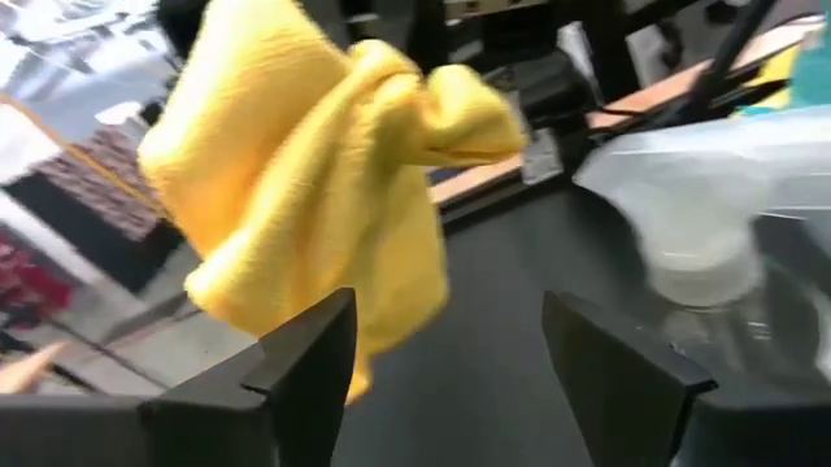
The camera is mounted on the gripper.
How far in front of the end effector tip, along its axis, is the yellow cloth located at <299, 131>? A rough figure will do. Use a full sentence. Along the tool axis, the yellow cloth located at <299, 131> sits beyond the tool tip by 3 cm.
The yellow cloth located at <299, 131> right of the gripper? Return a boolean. false
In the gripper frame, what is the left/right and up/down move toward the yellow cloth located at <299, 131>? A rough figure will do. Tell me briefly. Move the gripper 5 cm left and 4 cm up.
